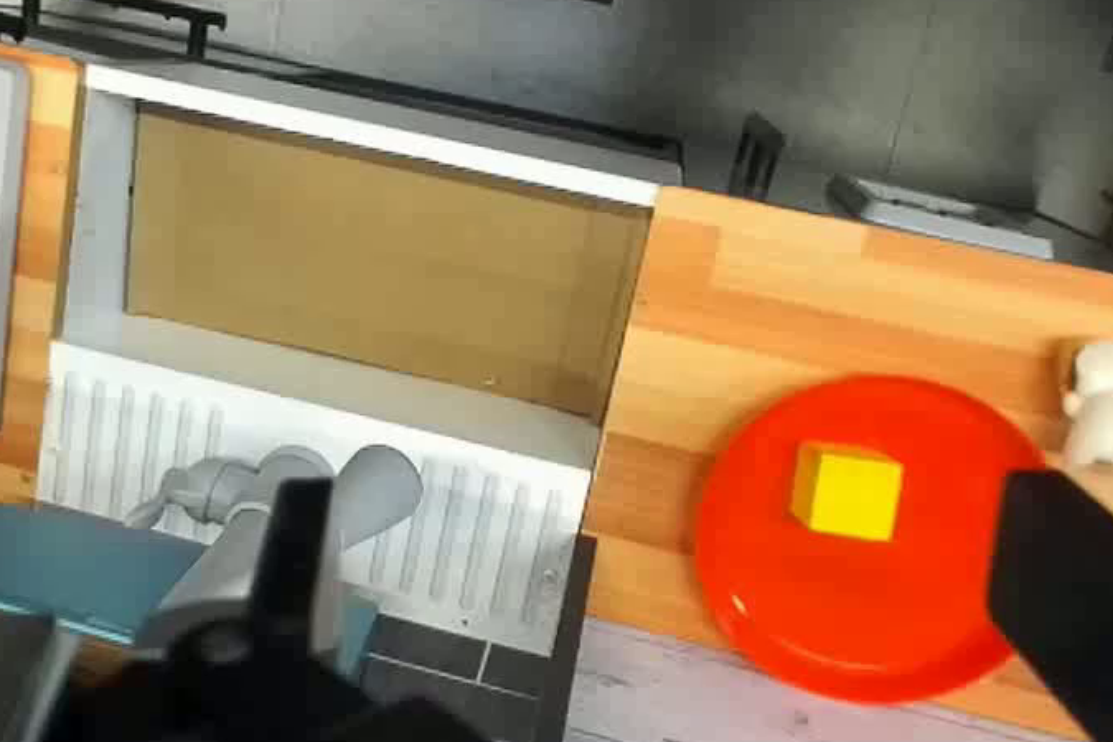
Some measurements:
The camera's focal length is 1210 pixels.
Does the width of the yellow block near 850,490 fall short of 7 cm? Yes
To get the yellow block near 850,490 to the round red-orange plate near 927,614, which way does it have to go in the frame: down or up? down
